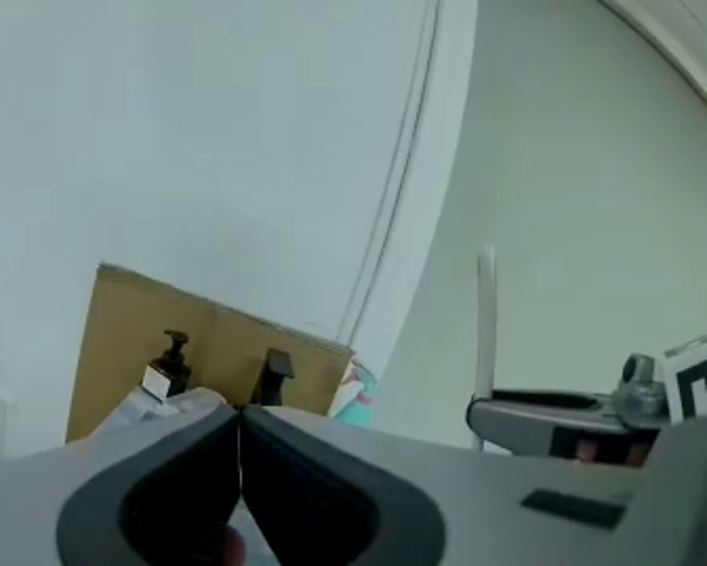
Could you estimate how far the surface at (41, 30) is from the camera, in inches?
16.3 inches
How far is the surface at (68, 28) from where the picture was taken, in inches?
17.4 inches
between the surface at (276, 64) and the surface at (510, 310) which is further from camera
The surface at (510, 310)
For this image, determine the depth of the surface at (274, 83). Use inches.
24.2 inches
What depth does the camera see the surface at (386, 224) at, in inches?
28.0 inches
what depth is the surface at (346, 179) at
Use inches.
26.9 inches
